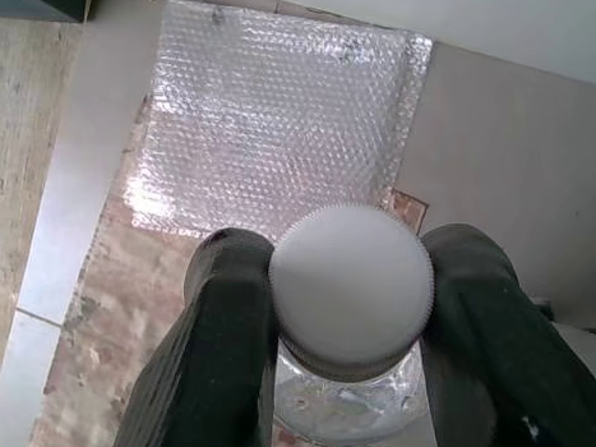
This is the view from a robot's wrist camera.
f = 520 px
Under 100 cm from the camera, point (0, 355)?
yes
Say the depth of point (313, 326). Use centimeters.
Close to 7.9 cm.
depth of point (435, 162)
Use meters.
The depth is 0.601 m.
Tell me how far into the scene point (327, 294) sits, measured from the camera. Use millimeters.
Close to 80 mm.
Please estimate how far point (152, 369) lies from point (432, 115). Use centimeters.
Straight line: 57.8 cm.
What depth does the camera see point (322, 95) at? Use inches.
Approximately 24.2 in.
